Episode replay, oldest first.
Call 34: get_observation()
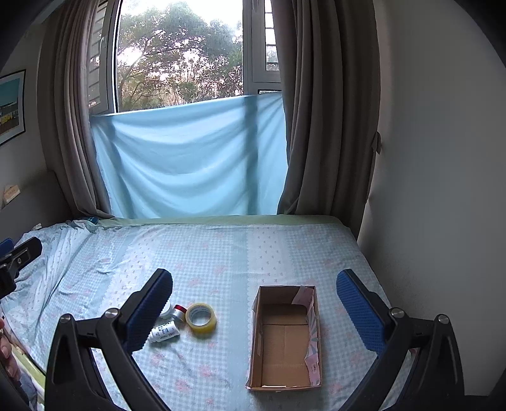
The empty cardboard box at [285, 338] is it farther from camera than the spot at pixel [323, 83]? No
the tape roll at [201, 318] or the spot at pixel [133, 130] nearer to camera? Looking at the tape roll at [201, 318] and the spot at pixel [133, 130], the camera sits closer to the tape roll at [201, 318].
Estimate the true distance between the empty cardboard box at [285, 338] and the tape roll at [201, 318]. The actual distance between the empty cardboard box at [285, 338] and the tape roll at [201, 318] is close to 0.290 meters.
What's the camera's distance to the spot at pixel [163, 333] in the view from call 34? The spot at pixel [163, 333] in the view from call 34 lies at roughly 0.481 meters from the camera.
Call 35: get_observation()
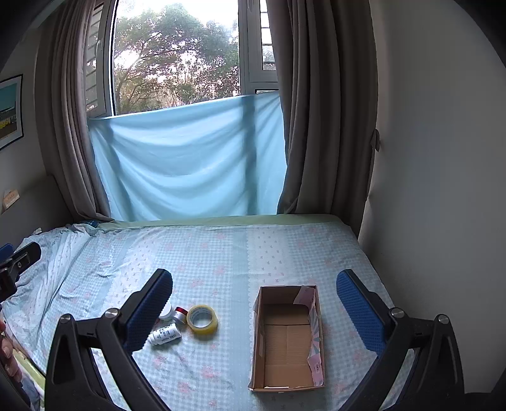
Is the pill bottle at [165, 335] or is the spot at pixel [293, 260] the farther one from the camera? Between the pill bottle at [165, 335] and the spot at pixel [293, 260], the more distant from the lens is the spot at pixel [293, 260].
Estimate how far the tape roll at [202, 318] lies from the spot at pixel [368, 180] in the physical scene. distance from the spot at pixel [368, 180] to the tape roll at [202, 318] is roughly 1.006 meters
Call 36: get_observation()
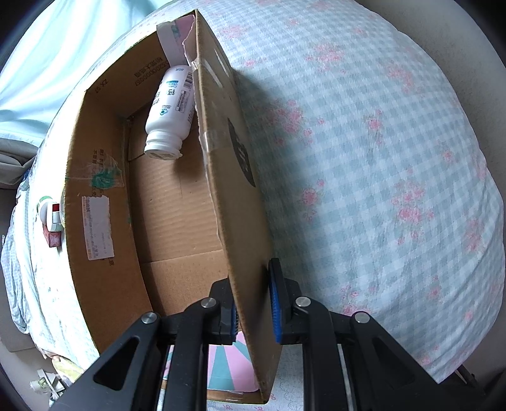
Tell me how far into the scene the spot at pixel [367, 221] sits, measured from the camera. The distance from the camera to the spot at pixel [367, 221] is 0.309 meters.
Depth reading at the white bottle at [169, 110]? The distance between the lens and the white bottle at [169, 110] is 0.334 meters.
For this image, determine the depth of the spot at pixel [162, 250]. The range from the camera to the spot at pixel [162, 250] is 0.411 meters.
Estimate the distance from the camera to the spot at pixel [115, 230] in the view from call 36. The estimated depth of the spot at pixel [115, 230] in the view from call 36 from the camera is 0.358 meters.
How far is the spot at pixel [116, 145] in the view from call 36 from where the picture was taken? The spot at pixel [116, 145] in the view from call 36 sits 0.398 meters from the camera.
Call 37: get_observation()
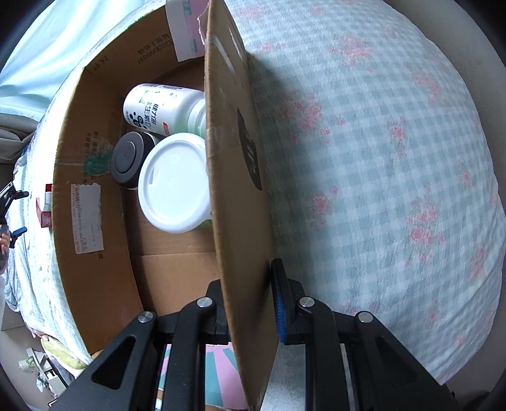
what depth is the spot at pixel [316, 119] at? In this image, the depth of the spot at pixel [316, 119] is roughly 0.303 meters.
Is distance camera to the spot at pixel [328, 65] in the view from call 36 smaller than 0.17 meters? No
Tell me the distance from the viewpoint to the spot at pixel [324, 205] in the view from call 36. The distance from the camera to the spot at pixel [324, 205] in the view from call 36 is 0.333 meters.
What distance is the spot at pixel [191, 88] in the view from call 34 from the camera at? The distance from the camera to the spot at pixel [191, 88] in the view from call 34 comes out to 0.929 meters.
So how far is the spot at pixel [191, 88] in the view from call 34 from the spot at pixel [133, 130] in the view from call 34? The spot at pixel [191, 88] in the view from call 34 and the spot at pixel [133, 130] in the view from call 34 sit about 0.447 meters from each other.
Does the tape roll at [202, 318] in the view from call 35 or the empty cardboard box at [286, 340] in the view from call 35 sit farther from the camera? Between the tape roll at [202, 318] in the view from call 35 and the empty cardboard box at [286, 340] in the view from call 35, the one lying at greater depth is the tape roll.
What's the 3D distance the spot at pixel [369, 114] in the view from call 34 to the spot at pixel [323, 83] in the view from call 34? The segment joining the spot at pixel [369, 114] in the view from call 34 and the spot at pixel [323, 83] in the view from call 34 has a length of 0.279 meters.
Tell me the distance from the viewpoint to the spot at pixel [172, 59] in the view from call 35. The distance from the camera to the spot at pixel [172, 59] in the view from call 35 is 0.809 meters.
